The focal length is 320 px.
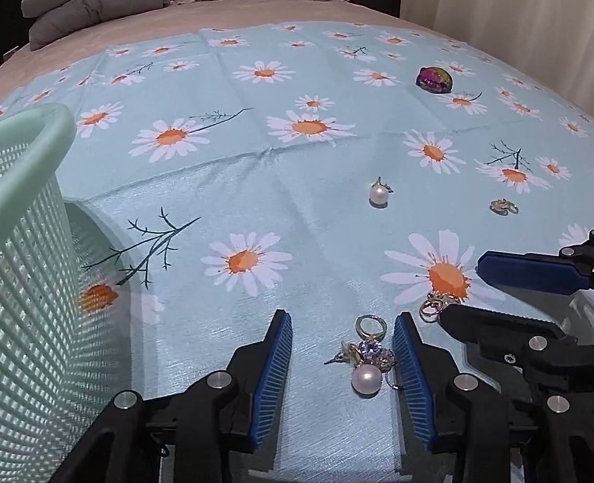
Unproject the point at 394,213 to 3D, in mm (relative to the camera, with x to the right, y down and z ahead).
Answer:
(55, -16, 176)

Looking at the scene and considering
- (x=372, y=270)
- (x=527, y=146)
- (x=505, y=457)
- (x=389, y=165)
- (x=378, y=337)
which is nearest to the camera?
(x=505, y=457)

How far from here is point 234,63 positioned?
1.076 ft

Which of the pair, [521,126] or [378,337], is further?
[521,126]

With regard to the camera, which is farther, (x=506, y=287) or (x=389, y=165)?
(x=389, y=165)

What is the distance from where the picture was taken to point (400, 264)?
151 mm

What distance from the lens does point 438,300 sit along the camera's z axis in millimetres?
137

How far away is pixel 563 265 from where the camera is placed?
4.26 inches

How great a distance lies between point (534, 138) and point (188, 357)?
37.0 centimetres

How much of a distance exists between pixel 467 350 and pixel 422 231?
0.07 metres

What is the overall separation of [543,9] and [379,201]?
1.26m

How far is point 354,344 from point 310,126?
6.69 inches

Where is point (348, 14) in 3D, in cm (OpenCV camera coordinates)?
(11.7, -61.6, 70.7)

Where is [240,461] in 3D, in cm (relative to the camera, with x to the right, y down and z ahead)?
(-2.2, 7.4, 9.0)

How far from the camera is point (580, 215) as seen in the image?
186mm

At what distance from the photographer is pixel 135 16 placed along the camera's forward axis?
2.627 feet

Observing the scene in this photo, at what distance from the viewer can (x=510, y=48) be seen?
0.90 m

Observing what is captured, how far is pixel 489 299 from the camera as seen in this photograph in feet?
0.45

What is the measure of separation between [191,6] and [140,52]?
28.71 inches

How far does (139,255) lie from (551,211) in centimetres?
27.5

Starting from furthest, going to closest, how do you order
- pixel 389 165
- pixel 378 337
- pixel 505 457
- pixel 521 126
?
pixel 521 126, pixel 389 165, pixel 378 337, pixel 505 457

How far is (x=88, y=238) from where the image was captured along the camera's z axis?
0.496ft

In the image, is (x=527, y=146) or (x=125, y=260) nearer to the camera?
(x=125, y=260)
